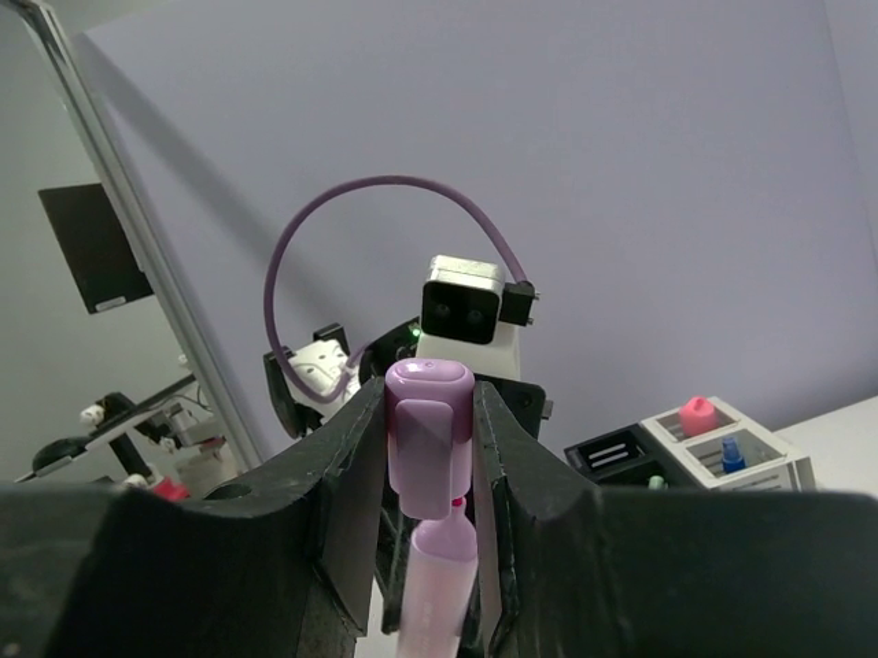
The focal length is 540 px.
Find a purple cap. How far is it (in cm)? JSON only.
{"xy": [428, 391], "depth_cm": 13.7}
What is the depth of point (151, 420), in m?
0.97
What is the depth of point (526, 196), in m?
0.79
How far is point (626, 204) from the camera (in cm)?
79.4
